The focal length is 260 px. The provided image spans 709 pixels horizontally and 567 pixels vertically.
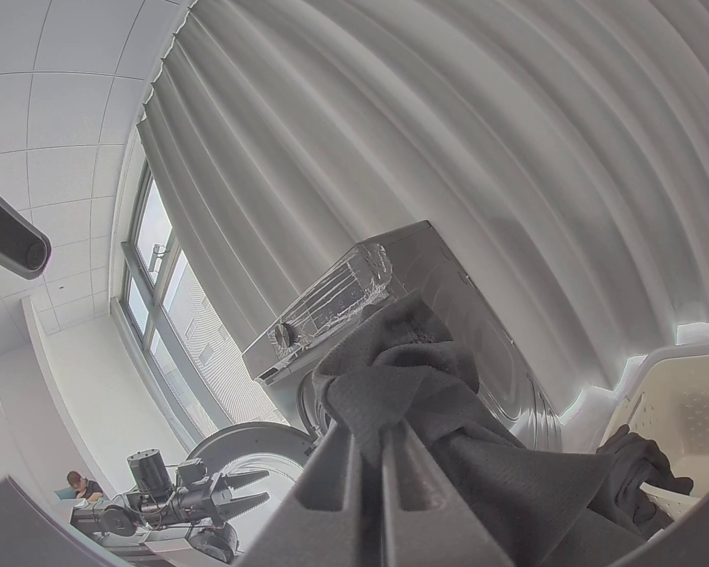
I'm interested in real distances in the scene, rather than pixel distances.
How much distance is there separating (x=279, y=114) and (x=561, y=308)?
1.217 meters

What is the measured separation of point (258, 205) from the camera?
1114mm

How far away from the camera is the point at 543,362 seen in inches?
27.52

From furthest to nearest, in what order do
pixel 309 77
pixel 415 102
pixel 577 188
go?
pixel 309 77, pixel 415 102, pixel 577 188

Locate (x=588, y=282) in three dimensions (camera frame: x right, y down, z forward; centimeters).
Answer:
(69.6, 0.6, 61.8)

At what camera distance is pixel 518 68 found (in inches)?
20.18

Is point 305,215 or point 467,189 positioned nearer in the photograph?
point 467,189

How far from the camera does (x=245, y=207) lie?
112.3cm

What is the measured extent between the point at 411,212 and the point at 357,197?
208 mm

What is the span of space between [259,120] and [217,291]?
90.5cm

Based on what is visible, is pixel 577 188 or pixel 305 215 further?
pixel 305 215

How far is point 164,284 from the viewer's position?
7.524ft

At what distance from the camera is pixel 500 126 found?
62.7 centimetres

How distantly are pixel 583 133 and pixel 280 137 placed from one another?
1087mm

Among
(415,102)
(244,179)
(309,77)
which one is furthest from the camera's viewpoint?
(244,179)

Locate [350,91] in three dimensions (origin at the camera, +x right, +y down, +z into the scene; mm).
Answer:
(-21, -660, 778)

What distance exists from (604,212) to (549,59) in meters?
0.453

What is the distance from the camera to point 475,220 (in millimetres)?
740

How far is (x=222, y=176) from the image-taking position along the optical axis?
1137mm

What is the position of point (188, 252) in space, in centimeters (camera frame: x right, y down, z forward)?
(-98.5, -17.5, 141.7)

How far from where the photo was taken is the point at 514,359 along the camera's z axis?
653mm

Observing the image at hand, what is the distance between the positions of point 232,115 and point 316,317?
1123 millimetres

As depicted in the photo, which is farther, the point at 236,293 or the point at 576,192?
the point at 236,293
